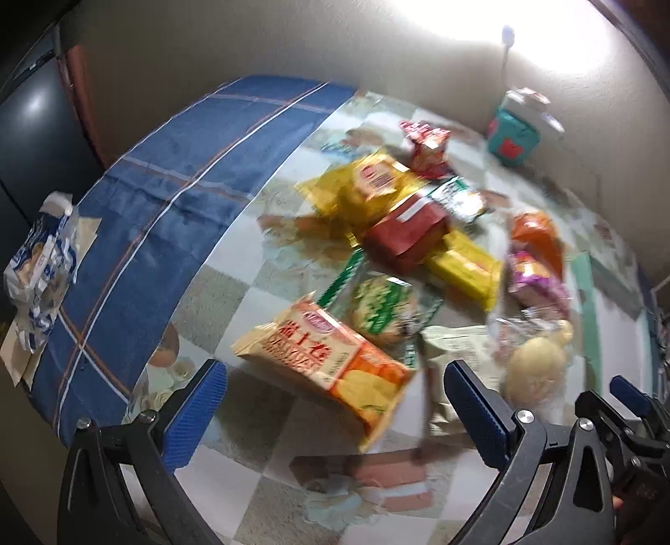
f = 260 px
Input: Distance of the green-striped biscuit packet at (383, 308) relative to the orange cracker pack at (331, 369)? Measure in cm. Answer in JSON.
Output: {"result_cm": 6.3}
Input: how much further is the green-striped biscuit packet at (383, 308) than the orange cracker pack at (331, 369) from the cam
Measure in cm. Answer in JSON.
Output: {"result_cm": 4.1}
Input: farther from camera: point (199, 228) than point (238, 406)? Answer in JSON.
Output: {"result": true}
Input: Please report how much more distance separates the camera from point (240, 452) than from point (449, 397). Measure in cm. Answer in JSON.
Output: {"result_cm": 3.9}
